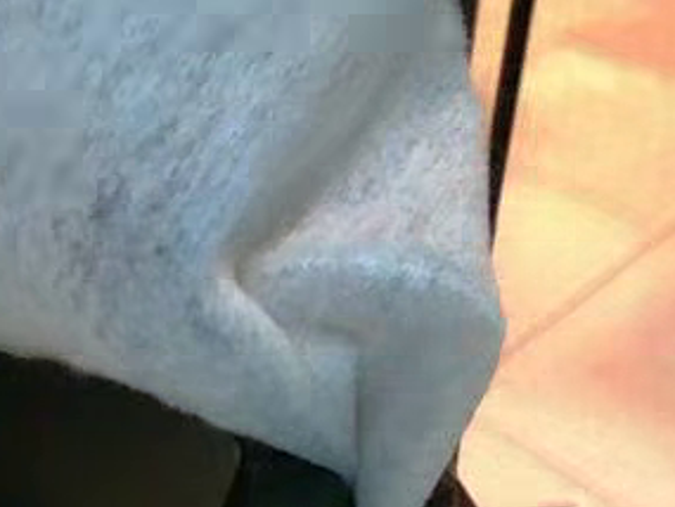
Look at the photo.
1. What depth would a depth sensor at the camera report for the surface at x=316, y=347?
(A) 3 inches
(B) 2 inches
A
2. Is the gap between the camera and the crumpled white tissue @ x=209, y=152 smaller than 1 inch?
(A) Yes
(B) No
B
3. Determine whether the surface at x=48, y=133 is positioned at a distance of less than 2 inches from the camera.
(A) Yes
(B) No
B
